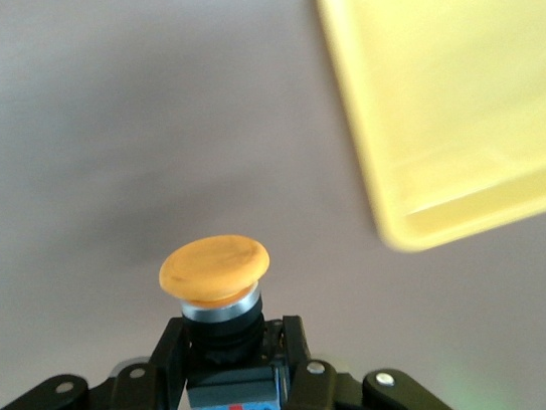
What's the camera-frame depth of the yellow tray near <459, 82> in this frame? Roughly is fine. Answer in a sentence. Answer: I'd estimate 31 centimeters.
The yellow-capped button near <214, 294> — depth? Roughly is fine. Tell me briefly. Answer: Somewhere near 12 centimeters.
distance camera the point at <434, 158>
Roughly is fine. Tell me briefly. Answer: 35 centimeters.
